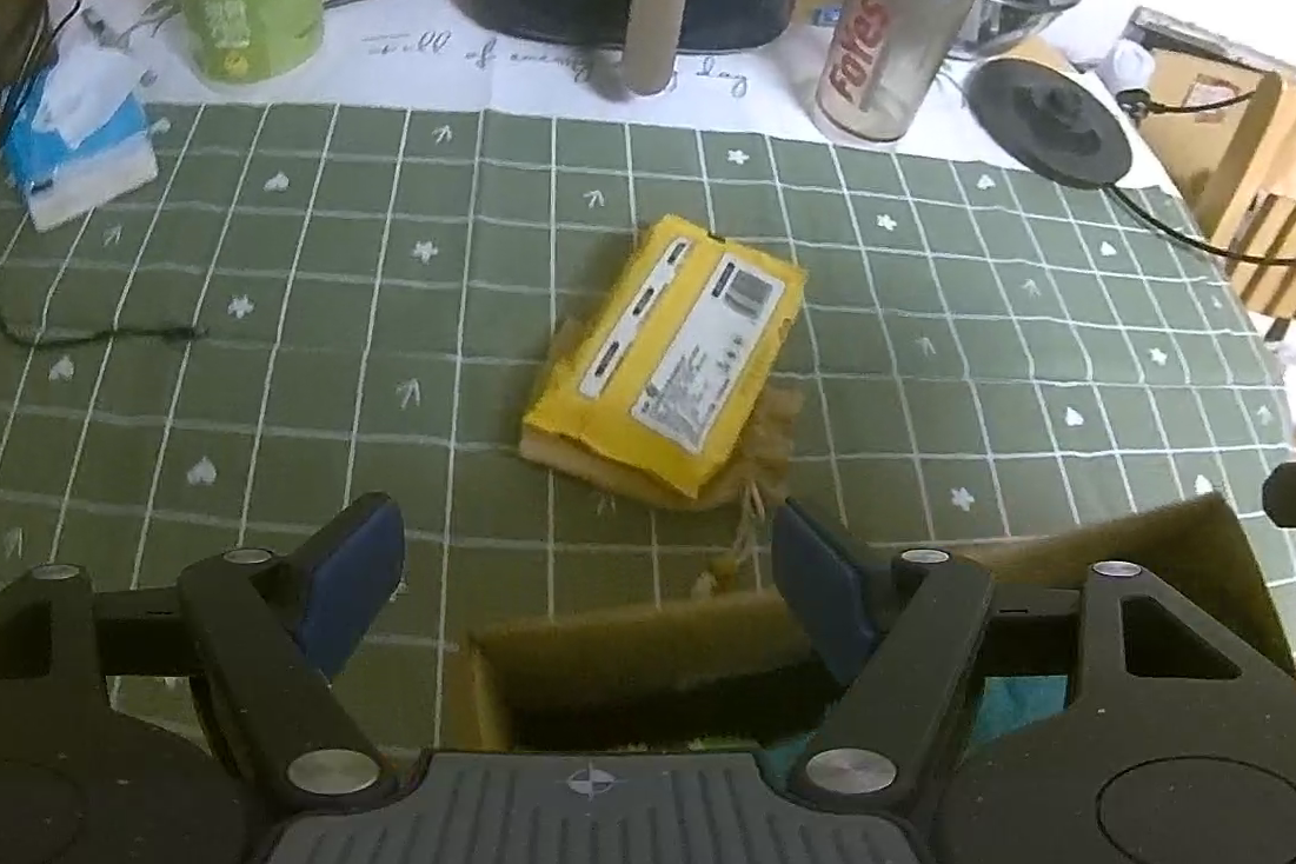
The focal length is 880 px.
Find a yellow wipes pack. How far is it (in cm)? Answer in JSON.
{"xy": [663, 352], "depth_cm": 41.2}
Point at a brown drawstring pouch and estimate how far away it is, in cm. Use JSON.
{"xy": [769, 452], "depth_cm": 41.3}
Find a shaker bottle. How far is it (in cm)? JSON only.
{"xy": [904, 22], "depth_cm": 49.8}
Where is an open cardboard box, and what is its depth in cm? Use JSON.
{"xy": [633, 658], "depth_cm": 22.2}
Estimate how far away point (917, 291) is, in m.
0.515
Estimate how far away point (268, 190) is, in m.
0.501
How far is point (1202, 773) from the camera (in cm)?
5.0
